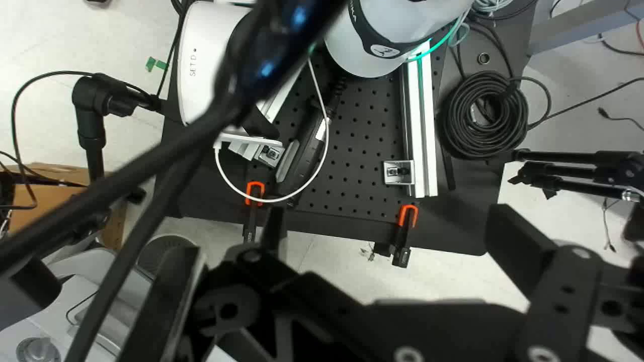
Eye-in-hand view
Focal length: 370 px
Comparing the surface at (341, 201) and the surface at (144, 86), the smaller distance from the camera belongs to the surface at (341, 201).
Of the surface at (517, 280) and the pegboard table at (362, 145), the more distant from the viewpoint is the pegboard table at (362, 145).
Out of the surface at (567, 201) and the surface at (143, 288), closest to the camera is the surface at (143, 288).
The z-distance from the camera to the surface at (441, 171) is 66 cm.
The image puts the surface at (79, 304) at a depth of 63 cm.
The real-world distance between the pegboard table at (362, 145) and the surface at (79, 304) is approximately 55 cm.
